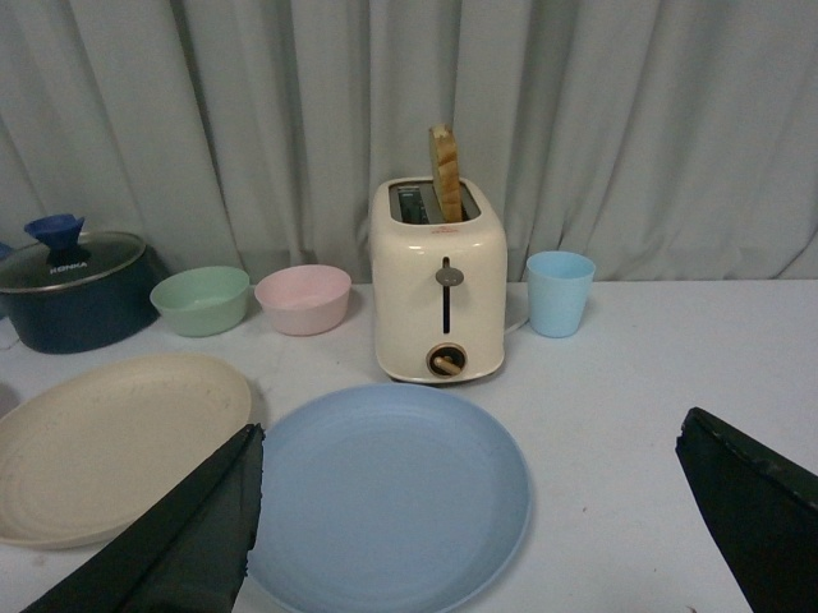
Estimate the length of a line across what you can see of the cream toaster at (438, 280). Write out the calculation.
Physical span ≈ 12.4 cm
Endpoints: (373, 280), (505, 280)
Span in the image = 505 - 373 = 132 px
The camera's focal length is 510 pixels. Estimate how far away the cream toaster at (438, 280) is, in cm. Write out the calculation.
Distance = focal length * physical span / span in the image = 510 * 12.4 / 132 = 47.9 cm
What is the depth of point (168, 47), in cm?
53.7
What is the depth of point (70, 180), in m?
0.629
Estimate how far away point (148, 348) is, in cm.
60.1
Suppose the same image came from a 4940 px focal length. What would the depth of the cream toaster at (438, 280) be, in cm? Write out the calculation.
Distance = focal length * physical span / span in the image = 4940 * 12.4 / 132 = 464.1 cm
